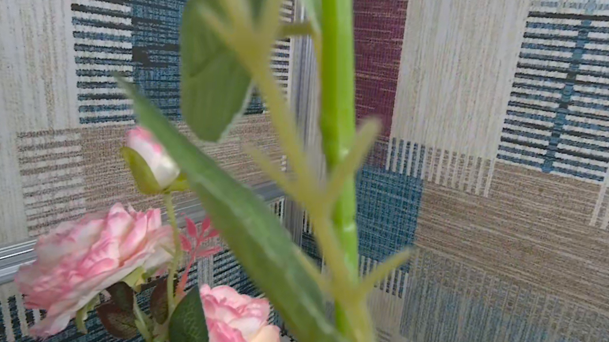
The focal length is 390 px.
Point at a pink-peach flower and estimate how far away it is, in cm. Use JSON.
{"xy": [101, 246], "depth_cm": 18.1}
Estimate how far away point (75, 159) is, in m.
0.495
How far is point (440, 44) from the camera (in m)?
0.656
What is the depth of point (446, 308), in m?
0.773
